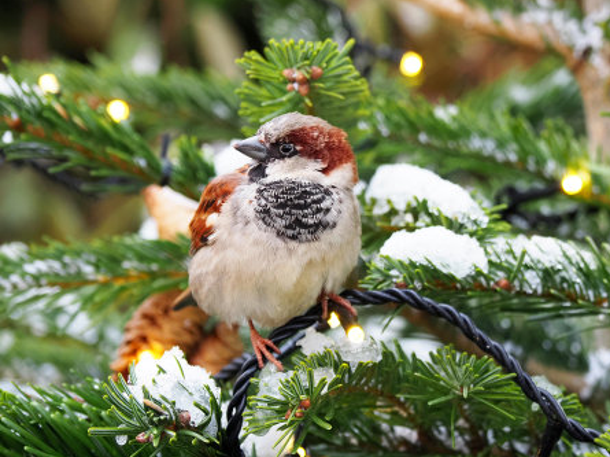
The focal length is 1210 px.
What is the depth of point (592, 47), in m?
0.740
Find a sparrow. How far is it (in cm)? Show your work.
Pixel: (277, 228)
Opposite edges: (239, 321), (324, 121)
Size in the image = sqrt((324 - 239)**2 + (321 - 121)**2) = 217 px
Physical size ~ 10.2 cm
Depth = focal length * physical size / size in the image = 1210 * 10.2 / 217 = 56.9 cm
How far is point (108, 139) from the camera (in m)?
0.653
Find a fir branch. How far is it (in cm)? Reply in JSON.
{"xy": [605, 294], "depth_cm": 56.9}
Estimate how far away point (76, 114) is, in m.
0.644
